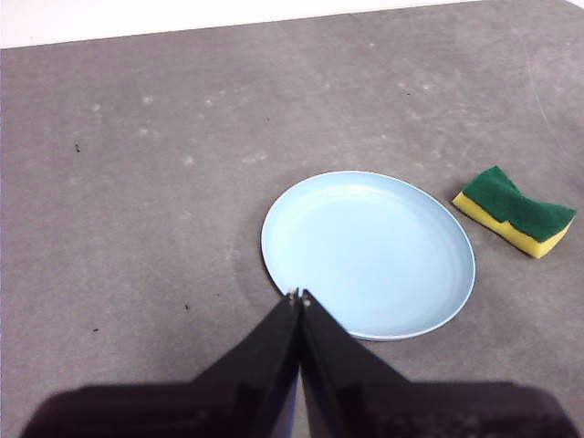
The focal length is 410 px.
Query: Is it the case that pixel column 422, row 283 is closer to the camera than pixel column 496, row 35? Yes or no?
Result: Yes
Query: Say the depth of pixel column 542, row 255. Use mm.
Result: 425
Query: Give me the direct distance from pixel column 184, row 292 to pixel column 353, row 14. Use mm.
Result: 687
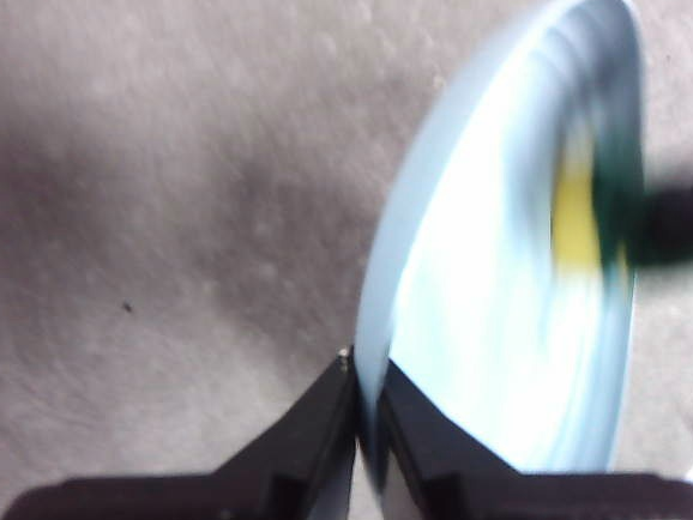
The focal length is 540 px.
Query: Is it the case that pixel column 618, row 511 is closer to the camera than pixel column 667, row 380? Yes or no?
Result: Yes
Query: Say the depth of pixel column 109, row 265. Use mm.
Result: 245
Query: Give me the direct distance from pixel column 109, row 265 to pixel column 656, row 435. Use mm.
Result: 344
